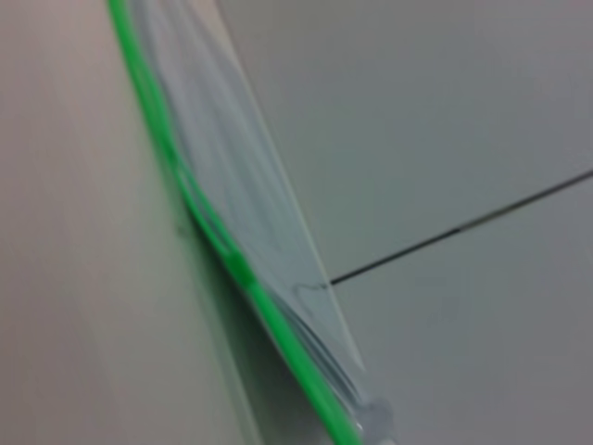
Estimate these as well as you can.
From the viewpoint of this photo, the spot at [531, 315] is 16.6in away.
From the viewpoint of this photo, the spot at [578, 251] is 16.5in away.
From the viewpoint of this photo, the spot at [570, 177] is 16.7in away.
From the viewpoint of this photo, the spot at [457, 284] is 17.1in away.
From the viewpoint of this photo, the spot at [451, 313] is 17.1in away.
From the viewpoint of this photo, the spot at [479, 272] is 17.0in away.
